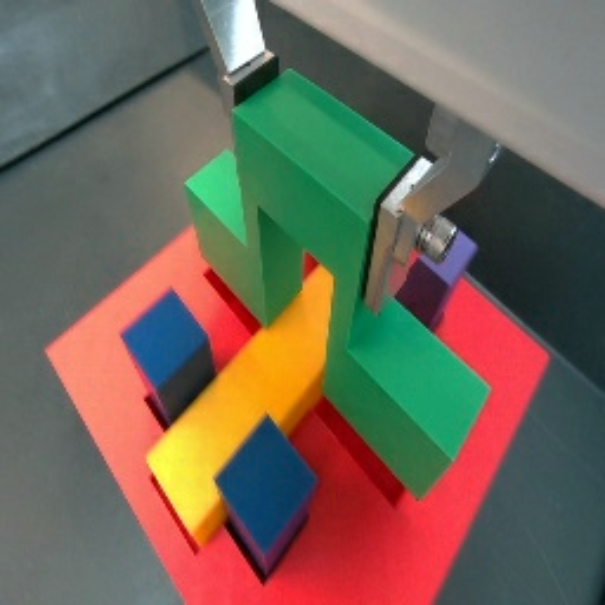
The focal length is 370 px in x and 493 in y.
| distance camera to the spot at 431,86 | 7.3 cm. |
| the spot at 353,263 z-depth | 12.1 cm. |
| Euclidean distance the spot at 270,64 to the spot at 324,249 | 5.6 cm. |
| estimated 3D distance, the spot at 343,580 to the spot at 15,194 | 38.0 cm. |
